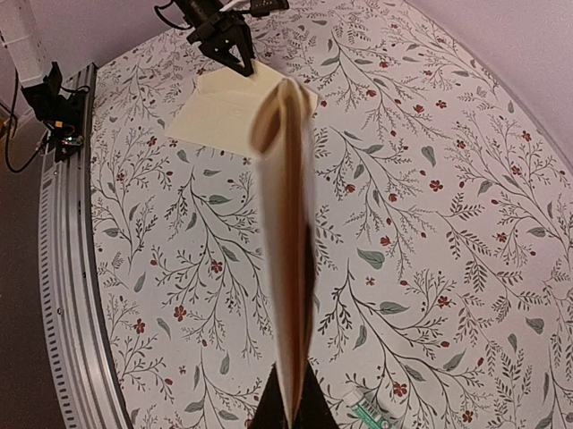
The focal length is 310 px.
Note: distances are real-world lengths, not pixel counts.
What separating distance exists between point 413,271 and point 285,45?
43.4cm

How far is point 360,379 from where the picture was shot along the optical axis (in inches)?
11.06

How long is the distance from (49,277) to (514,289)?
66.4 centimetres

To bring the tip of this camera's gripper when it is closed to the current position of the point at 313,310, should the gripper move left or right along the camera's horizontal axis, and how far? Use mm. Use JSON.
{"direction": "right", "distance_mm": 27}

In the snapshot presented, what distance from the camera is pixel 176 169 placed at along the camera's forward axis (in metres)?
0.422

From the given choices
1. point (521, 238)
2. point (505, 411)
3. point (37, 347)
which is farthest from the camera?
point (37, 347)

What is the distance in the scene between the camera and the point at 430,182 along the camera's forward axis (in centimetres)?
35.2

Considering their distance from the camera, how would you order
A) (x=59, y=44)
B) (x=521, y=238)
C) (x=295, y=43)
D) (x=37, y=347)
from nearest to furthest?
1. (x=521, y=238)
2. (x=37, y=347)
3. (x=295, y=43)
4. (x=59, y=44)

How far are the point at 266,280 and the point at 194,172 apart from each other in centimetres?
18.6

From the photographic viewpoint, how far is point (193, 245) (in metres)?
0.370

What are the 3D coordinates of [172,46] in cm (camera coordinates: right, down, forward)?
(-25.0, -36.2, 56.3)

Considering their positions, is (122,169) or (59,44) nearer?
(122,169)

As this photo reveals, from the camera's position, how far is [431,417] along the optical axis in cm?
24.9

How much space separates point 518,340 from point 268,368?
290 millimetres

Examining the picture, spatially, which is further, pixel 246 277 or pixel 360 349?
pixel 246 277

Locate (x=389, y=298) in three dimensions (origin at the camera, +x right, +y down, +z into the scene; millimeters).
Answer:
(110, 93, 309)

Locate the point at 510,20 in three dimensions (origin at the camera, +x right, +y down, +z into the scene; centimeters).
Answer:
(35.2, -30.4, 32.4)

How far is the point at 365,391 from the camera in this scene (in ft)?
0.901

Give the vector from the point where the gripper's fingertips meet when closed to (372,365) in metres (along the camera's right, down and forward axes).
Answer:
(0.088, 0.108, 0.191)

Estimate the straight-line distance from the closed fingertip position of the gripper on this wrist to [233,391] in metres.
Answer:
0.255

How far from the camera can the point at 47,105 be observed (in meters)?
0.429

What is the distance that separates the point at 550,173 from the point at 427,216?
0.222 m

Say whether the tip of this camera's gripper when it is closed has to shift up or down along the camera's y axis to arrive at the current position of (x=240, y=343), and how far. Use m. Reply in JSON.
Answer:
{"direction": "down", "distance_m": 0.093}

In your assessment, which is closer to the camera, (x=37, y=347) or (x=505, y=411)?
(x=505, y=411)

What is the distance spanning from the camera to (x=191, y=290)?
34.8cm

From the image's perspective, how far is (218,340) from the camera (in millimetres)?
320

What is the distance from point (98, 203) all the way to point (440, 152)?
0.515 metres
